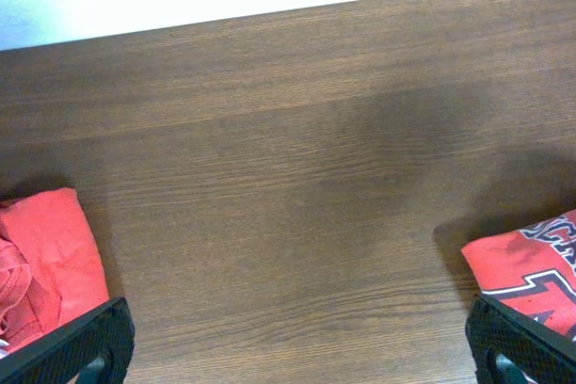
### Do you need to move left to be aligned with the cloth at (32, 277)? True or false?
true

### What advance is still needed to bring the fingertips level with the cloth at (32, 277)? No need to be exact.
about 22cm

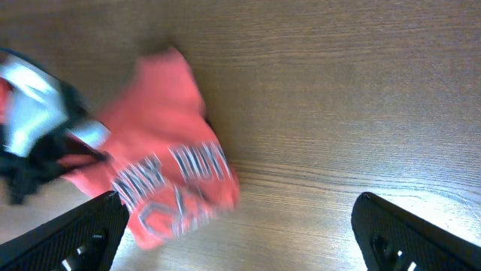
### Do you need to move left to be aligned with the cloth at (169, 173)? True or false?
true

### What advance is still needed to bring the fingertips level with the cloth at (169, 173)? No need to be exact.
about 20cm

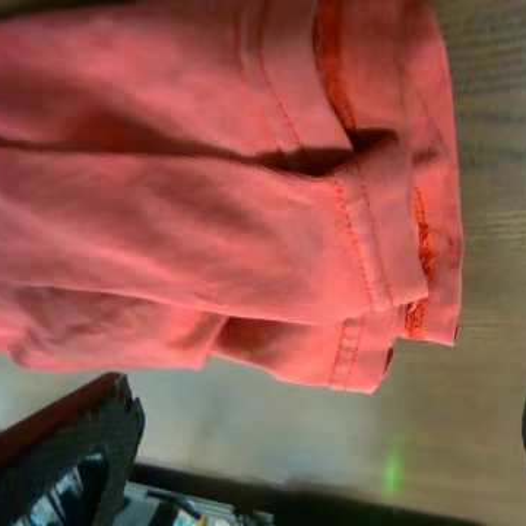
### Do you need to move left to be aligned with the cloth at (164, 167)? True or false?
true

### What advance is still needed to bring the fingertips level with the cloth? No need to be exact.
about 8cm

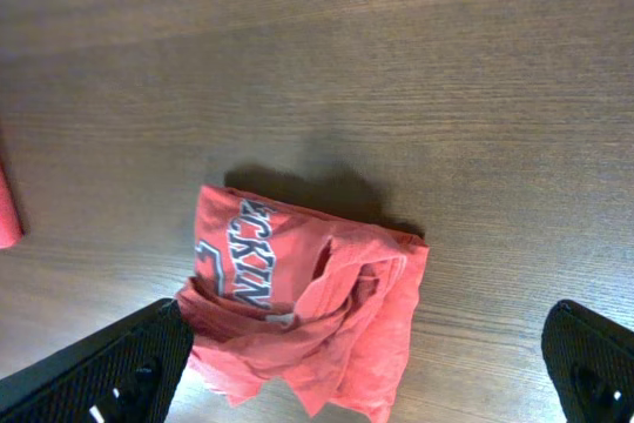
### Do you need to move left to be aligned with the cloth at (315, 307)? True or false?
true

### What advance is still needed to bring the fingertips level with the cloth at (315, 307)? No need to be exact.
about 14cm

